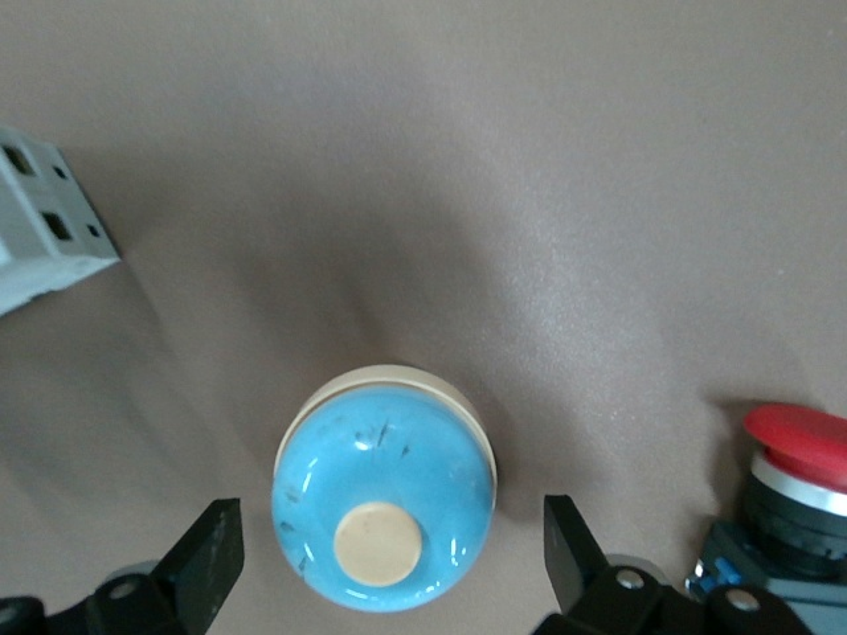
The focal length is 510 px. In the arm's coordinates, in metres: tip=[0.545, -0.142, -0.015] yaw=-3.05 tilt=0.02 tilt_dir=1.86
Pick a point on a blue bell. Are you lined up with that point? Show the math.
Blue bell: at (384, 487)
Where the gripper would land: (392, 505)
Gap right in the picture ≈ 0.001 m
Gap up in the picture ≈ 0.028 m
Picture right, in the arm's axes = (cos(yaw), sin(yaw)) = (cos(-3.05), sin(-3.05)) = (-0.996, -0.091)
Picture up, in the arm's axes = (-sin(yaw), cos(yaw)) = (0.091, -0.996)
Move = gap right * picture right + gap up * picture up = 0.001 * (-0.996, -0.091) + 0.028 * (0.091, -0.996) = (0.002, -0.028) m
Goal = tip + move = (0.545, -0.142) + (0.002, -0.028) = (0.547, -0.170) m
Length of the move = sqrt(0.002^2 + (-0.028)^2) = 0.028 m
Lined up (within 0.02 m)? 0.028 >= 0.02, so no
